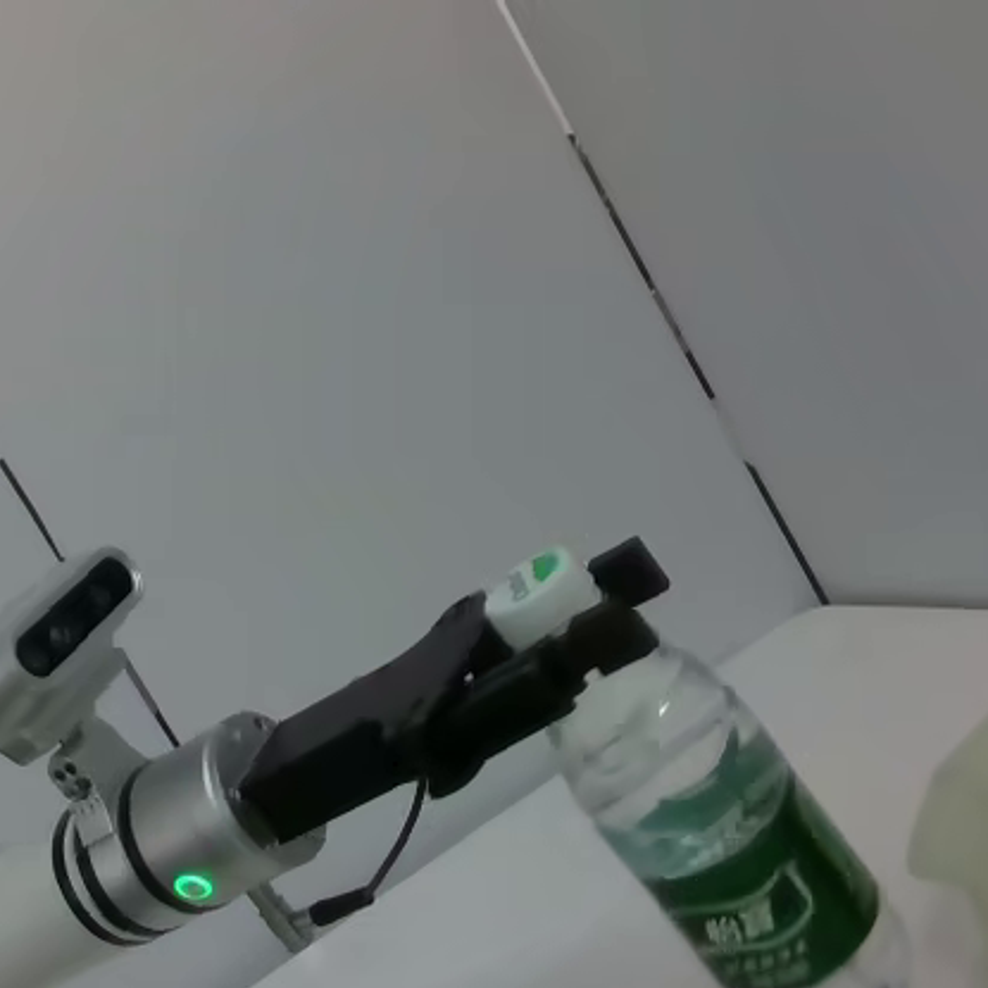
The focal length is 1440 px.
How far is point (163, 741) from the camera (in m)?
0.853
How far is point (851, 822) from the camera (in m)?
0.648
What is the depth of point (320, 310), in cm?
86.2
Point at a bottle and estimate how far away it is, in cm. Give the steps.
Position in the image: (677, 772)
Opposite edges: (662, 911), (810, 798)
Apparent span = √((810 − 662)² + (911 − 798)²) = 186 px
Real span ≈ 6.1 cm
Depth = focal length × real span / apparent span = 1440 × 6.1 / 186 = 47.2 cm
